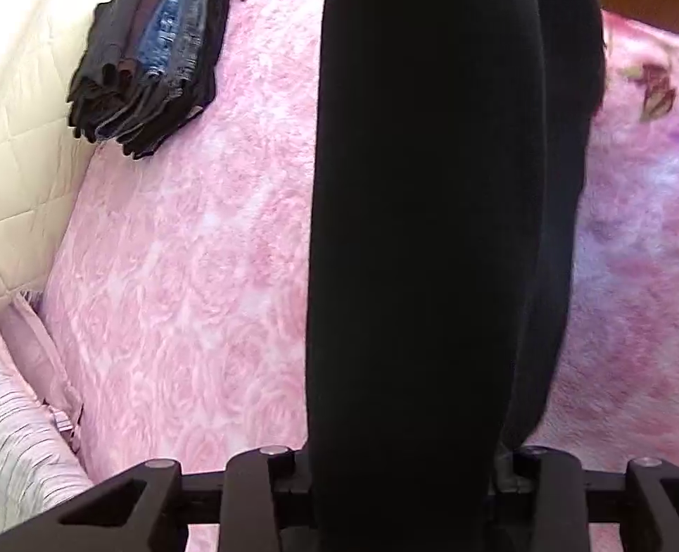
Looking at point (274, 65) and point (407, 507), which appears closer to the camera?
point (407, 507)

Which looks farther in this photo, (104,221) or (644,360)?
(104,221)

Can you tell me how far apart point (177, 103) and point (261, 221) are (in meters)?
0.303

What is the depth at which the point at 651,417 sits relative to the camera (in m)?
0.295

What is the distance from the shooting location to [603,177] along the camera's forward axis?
352mm

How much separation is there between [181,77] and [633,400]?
73.6 cm

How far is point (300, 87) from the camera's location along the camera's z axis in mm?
621

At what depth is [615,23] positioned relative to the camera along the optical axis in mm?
367

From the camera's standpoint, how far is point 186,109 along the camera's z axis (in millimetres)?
773

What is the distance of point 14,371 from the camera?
83.5cm

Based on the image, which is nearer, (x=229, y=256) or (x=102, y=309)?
(x=229, y=256)

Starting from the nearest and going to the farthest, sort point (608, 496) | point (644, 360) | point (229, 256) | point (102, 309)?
point (608, 496), point (644, 360), point (229, 256), point (102, 309)

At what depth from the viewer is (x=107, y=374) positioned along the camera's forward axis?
0.814m

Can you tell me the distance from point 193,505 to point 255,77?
689 millimetres

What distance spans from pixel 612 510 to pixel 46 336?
1.154 metres

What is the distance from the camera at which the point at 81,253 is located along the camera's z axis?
0.998 meters

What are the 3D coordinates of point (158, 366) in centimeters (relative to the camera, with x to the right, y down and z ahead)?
(-25.8, 12.3, 70.8)

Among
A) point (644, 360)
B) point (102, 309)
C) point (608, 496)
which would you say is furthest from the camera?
point (102, 309)

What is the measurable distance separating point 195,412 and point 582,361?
1.529 ft

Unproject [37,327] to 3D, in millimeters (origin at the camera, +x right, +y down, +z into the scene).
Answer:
(-665, 99, 1017)

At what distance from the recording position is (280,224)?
0.590 meters

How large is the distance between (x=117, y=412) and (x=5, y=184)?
0.600 meters

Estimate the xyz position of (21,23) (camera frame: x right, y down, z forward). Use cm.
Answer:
(-70.8, -55.1, 90.1)
